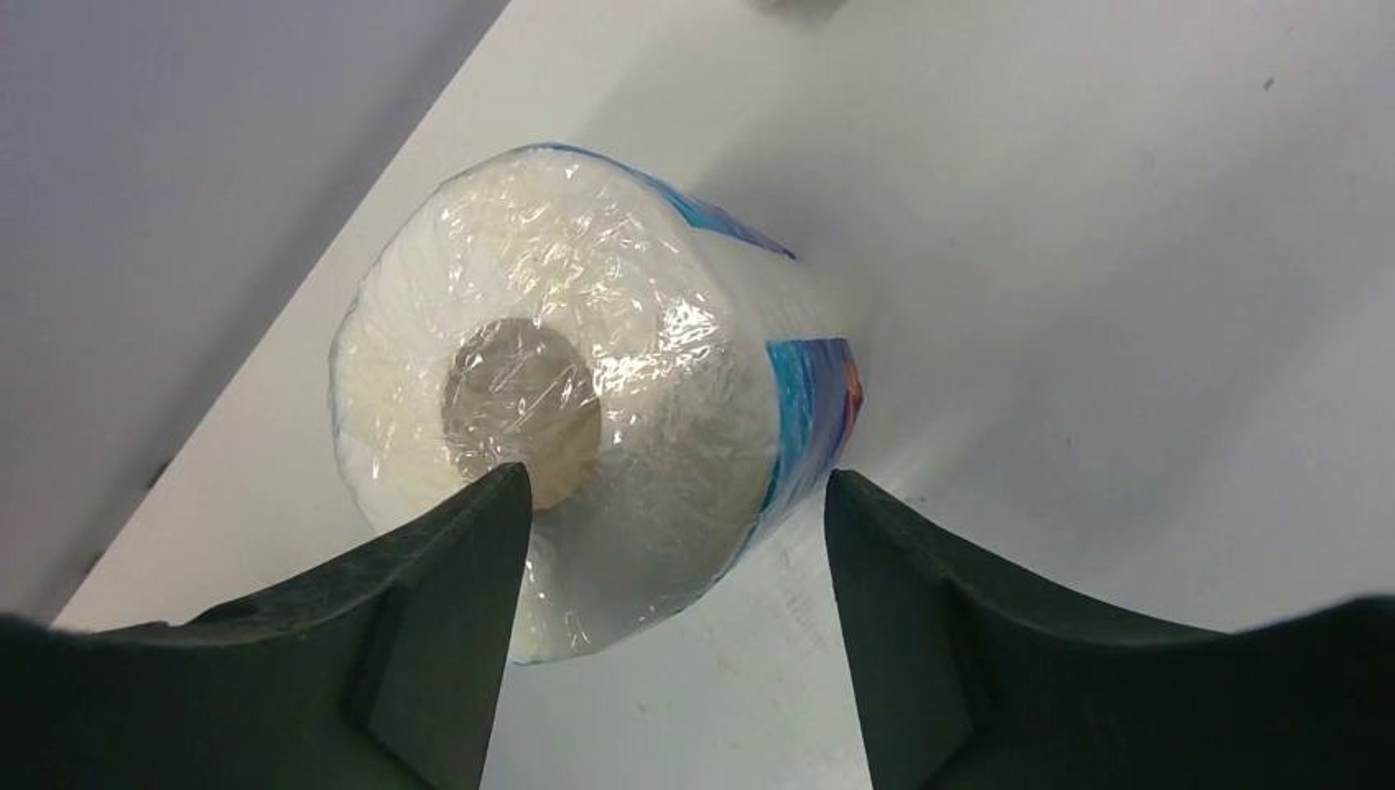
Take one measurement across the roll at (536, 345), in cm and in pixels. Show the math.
Real span ≈ 9.8 cm
Edges: (407, 220), (748, 549)
Span in the image = √((748 − 407)² + (549 − 220)²) = 474 px
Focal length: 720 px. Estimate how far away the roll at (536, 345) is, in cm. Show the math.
Distance = focal length × real span / span in the image = 720 × 9.8 / 474 = 14.9 cm
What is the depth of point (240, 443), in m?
0.341
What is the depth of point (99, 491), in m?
0.371
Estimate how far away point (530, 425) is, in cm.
14.2
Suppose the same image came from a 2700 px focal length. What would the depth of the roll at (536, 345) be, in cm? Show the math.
Distance = focal length × real span / span in the image = 2700 × 9.8 / 474 = 55.8 cm
